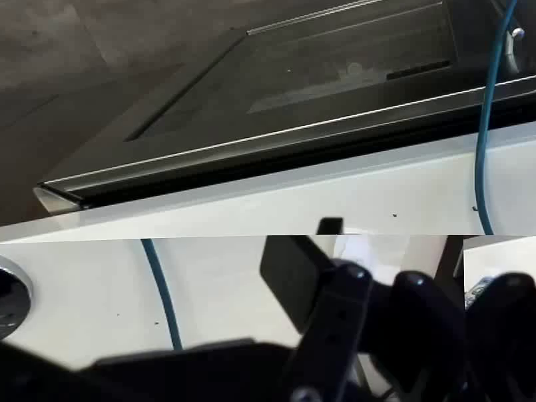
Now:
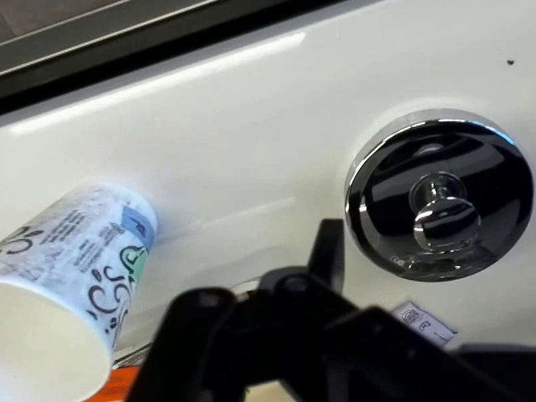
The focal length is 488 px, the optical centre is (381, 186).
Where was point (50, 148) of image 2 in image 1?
[143, 232]
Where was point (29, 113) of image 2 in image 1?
[134, 213]
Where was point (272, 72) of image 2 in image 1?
[263, 208]
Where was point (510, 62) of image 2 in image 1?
[396, 215]
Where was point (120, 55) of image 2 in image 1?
[184, 179]
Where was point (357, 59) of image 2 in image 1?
[310, 206]
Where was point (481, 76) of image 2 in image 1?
[379, 220]
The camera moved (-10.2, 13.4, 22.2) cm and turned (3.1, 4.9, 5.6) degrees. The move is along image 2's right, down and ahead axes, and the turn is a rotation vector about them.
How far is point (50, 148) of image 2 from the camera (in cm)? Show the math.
Match in image 1: (143, 232)
Lens distortion: small
Without the rotation = (143, 232) rotated by (-3.1, -4.9, -5.6) degrees = (94, 288)
Shift in y = 288 - 148 = 140 px
Pixels from centre = 288 - 186 = 102 px
Depth = (focal length * move down - pixels from centre * move ahead) / shift = (488 * 13.4 - 102 * 22.2) / 140 = (6539.2 - 2264.4) / 140 = 4274.8 / 140 = 30.5 cm
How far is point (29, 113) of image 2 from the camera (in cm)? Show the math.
Match in image 1: (134, 213)
Lens distortion: small
Without the rotation = (134, 213) rotated by (-3.1, -4.9, -5.6) degrees = (83, 269)
Shift in y = 269 - 113 = 156 px
Pixels from centre = 269 - 186 = 83 px
Depth = (focal length * move down - pixels from centre * move ahead) / shift = (488 * 13.4 - 83 * 22.2) / 156 = (6539.2 - 1842.6) / 156 = 4696.6 / 156 = 30.1 cm
